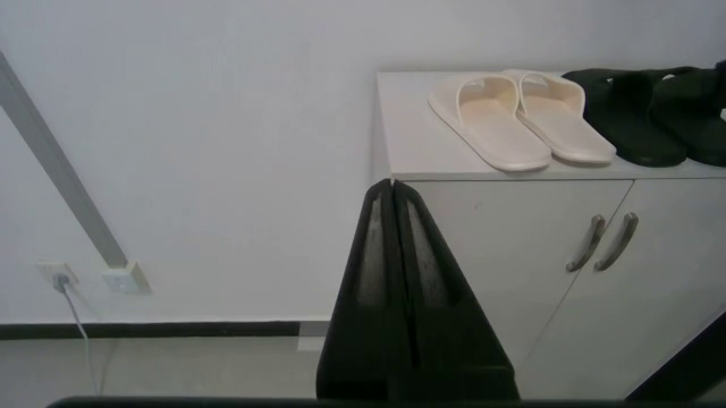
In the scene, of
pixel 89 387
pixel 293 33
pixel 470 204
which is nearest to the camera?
pixel 470 204

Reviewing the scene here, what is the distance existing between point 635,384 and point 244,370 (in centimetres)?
84.1

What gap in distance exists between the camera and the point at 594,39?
0.545 m

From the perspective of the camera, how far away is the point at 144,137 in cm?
60.2

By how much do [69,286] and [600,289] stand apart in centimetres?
103.7

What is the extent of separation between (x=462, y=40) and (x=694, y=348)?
0.617 m

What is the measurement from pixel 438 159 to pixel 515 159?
0.227 ft

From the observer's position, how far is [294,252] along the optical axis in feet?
2.586

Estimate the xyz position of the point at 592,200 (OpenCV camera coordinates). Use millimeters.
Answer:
(235, -8, 376)

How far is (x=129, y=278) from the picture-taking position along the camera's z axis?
79.2 centimetres

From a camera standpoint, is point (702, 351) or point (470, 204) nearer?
point (470, 204)

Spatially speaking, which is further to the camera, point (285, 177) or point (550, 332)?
point (285, 177)

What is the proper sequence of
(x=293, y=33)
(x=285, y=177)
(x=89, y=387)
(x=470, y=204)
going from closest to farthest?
(x=470, y=204) → (x=293, y=33) → (x=285, y=177) → (x=89, y=387)

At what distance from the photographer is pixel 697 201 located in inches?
15.24

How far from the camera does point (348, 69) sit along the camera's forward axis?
1.809ft

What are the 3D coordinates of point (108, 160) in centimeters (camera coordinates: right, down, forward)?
(-43.0, -8.0, 62.6)

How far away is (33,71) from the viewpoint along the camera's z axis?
0.531 metres

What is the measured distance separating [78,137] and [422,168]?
58.0 cm

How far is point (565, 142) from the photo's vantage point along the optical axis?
1.180 ft

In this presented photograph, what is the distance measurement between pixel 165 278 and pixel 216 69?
514 millimetres

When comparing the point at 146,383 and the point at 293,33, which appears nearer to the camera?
the point at 293,33

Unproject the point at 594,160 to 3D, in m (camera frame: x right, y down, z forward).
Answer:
(0.217, -0.044, 0.343)

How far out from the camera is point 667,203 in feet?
1.265
